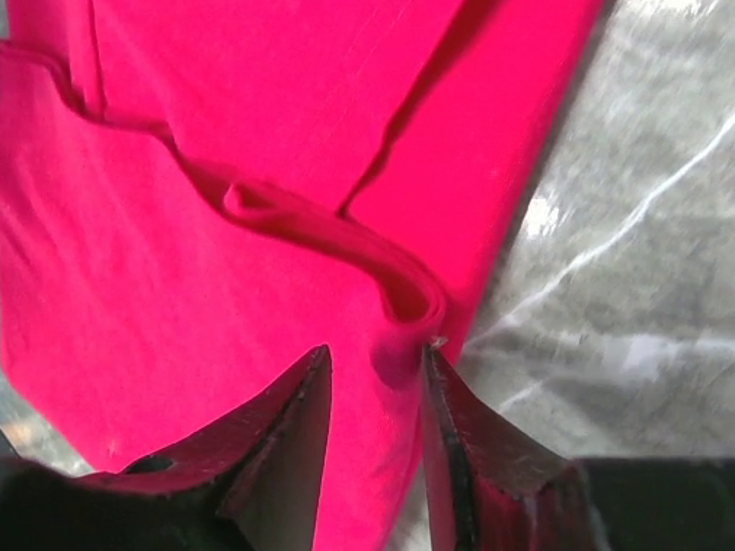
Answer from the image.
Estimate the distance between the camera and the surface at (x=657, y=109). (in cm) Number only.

11.9

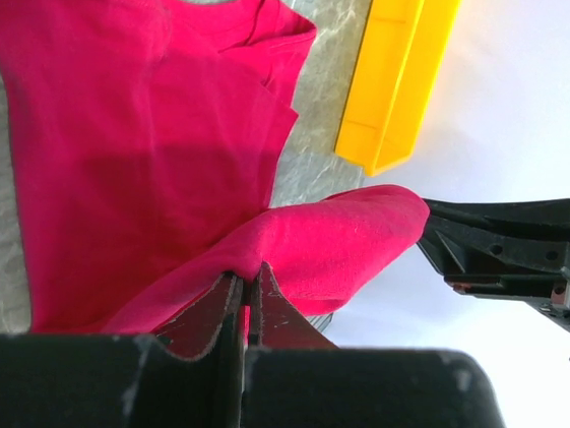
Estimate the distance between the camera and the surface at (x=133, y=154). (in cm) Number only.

22.1

